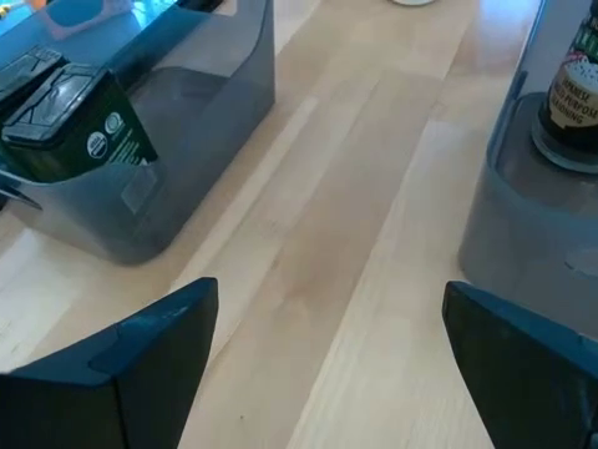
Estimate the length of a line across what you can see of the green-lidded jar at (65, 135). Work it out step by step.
True span ≈ 6.1 cm
Edge pixels: (19, 160), (130, 102)
Apparent span = sqrt((130 - 19)^2 + (160 - 102)^2) = 125 px
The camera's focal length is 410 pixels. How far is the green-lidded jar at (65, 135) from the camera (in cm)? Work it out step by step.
Depth = focal length * true span / apparent span = 410 * 6.1 / 125 = 20.0 cm
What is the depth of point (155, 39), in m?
0.331
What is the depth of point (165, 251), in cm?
23.7
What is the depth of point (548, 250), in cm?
14.7
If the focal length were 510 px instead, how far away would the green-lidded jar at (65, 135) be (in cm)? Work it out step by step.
Depth = focal length * true span / apparent span = 510 * 6.1 / 125 = 24.9 cm
